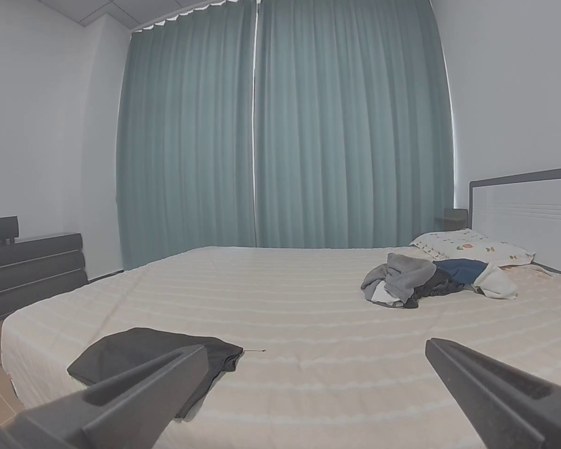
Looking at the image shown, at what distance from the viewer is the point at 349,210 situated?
1894mm

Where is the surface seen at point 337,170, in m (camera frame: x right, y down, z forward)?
(0.452, -0.434, 1.883)

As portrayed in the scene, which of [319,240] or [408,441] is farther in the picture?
[319,240]

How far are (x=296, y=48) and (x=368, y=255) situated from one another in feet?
6.104

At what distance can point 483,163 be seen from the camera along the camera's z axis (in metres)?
1.212

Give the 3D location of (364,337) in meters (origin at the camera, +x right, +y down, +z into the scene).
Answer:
(0.191, 0.265, 0.510)

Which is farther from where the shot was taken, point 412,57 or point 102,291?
point 412,57

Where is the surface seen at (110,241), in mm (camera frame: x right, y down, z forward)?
(-1827, 175, 2329)

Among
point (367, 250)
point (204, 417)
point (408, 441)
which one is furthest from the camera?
point (367, 250)

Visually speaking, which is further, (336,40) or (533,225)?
(336,40)

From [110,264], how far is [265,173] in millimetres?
1921

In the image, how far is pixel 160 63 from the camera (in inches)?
86.33

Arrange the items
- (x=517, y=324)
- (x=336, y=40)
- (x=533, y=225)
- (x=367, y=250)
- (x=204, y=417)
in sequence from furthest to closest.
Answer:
(x=336, y=40), (x=367, y=250), (x=533, y=225), (x=517, y=324), (x=204, y=417)

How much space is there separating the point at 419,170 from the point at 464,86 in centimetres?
75.5

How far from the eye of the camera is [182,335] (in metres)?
0.542

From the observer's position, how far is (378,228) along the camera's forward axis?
1860mm

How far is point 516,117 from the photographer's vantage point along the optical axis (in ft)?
2.765

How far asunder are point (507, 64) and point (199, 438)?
1890 mm

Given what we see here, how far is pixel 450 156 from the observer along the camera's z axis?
1659 millimetres

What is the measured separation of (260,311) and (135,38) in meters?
3.408

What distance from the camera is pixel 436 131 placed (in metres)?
1.663

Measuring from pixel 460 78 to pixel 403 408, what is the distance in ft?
6.982

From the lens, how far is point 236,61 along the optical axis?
1990mm
